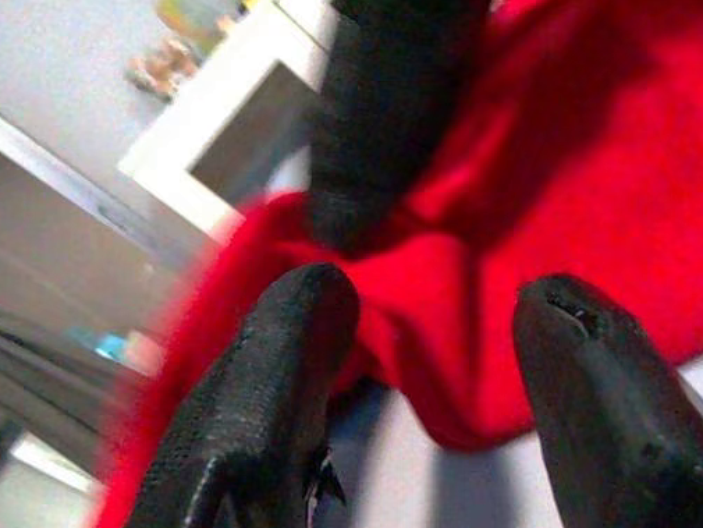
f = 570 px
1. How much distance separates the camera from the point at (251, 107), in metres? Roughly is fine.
approx. 0.98 m
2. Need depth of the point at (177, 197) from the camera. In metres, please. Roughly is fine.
approx. 0.97 m
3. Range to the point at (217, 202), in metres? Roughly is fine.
approx. 0.98 m
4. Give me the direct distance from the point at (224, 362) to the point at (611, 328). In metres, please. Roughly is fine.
approx. 0.05 m
